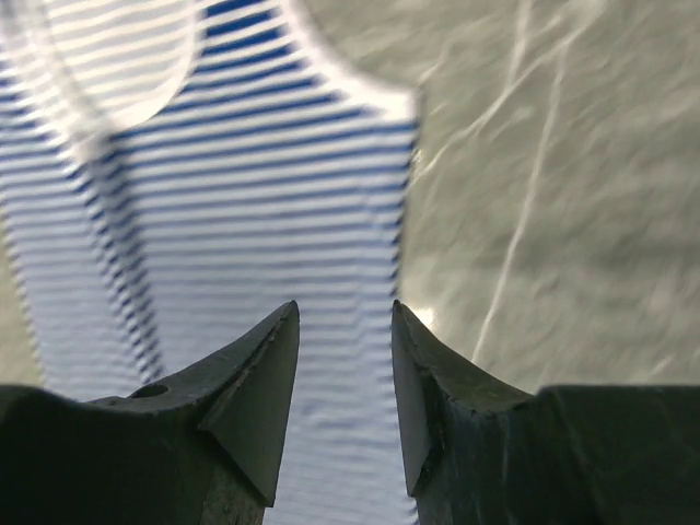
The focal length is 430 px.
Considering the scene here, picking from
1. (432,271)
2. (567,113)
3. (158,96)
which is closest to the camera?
(567,113)

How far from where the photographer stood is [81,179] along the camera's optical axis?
0.29 m

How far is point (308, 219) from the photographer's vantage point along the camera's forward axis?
0.24 m

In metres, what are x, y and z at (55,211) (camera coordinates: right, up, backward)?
(-0.215, 0.035, -0.302)

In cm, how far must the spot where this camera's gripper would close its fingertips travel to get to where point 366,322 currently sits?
9.7

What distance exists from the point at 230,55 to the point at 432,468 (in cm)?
24.0

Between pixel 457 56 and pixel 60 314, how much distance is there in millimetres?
327

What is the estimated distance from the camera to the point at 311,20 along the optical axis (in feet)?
0.72

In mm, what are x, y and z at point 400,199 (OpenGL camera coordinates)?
(22, 32, -225)

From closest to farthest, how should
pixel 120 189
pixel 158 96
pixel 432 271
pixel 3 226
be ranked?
pixel 432 271 → pixel 158 96 → pixel 120 189 → pixel 3 226

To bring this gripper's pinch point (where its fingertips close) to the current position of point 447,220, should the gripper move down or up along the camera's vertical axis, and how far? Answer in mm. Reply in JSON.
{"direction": "up", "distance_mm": 39}

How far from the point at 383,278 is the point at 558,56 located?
0.13 metres

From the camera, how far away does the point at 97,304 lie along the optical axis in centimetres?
30.7

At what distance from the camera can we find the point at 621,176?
7.56 inches

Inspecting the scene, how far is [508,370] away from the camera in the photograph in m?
0.23

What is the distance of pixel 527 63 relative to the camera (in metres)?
0.20

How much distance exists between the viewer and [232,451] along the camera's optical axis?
0.08 metres

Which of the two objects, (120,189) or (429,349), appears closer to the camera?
(429,349)

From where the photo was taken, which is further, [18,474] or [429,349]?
[429,349]

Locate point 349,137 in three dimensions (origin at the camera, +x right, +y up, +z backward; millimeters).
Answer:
(-5, 65, -226)

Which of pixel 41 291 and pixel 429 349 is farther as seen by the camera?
pixel 41 291

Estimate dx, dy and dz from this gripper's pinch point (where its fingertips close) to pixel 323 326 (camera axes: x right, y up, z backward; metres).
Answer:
(-0.016, -0.020, -0.104)

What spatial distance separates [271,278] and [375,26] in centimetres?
14.8

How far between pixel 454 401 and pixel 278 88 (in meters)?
0.21

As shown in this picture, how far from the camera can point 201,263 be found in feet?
0.89

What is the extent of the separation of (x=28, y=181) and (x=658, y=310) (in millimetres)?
398

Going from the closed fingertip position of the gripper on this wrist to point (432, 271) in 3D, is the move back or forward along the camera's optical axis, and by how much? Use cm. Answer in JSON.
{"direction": "forward", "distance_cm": 7.8}
